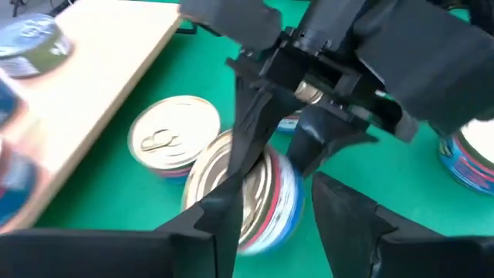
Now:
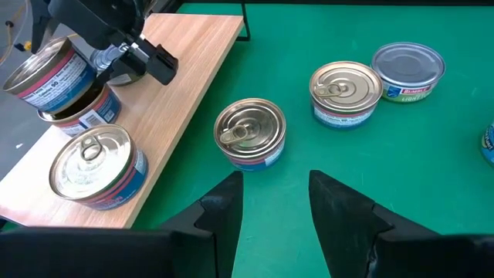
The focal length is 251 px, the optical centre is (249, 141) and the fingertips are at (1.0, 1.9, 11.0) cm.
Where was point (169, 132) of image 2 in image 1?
[75, 136]
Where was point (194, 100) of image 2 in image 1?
[115, 97]
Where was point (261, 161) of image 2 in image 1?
[186, 173]
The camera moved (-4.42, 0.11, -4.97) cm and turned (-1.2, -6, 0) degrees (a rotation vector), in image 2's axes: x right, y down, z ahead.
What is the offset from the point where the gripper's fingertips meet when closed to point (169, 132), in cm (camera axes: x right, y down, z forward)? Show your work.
Match in image 1: (75, 136)
Lens distortion: small
With the camera's turn undone = (75, 136) rotated by (1.2, 6, 0) degrees = (111, 131)
Shift in x = 111 − 169 = -58 px
Pixels from centre = 111 − 249 = -138 px
Depth = (focal length × move right − pixels from centre × move ahead) / shift = (251 × (-4.42) − (-138) × (-4.97)) / (-58) = (-1109.42 − 685.86) / (-58) = -1795.28 / (-58) = 31.0 cm
Right of the camera = (x − centre x) × depth / focal length = (169 − 249) × 31.0 / 251 = -9.9 cm
Down from the camera = (y − centre y) × depth / focal length = (132 − 141) × 31.0 / 251 = -1.1 cm
From the fingertips = (right, down, depth) − fingertips = (-9.9, -1.1, 31.0) − (1.0, 1.9, 11.0) = (-10.9, -3.0, 20.0) cm
Between the fingers? no
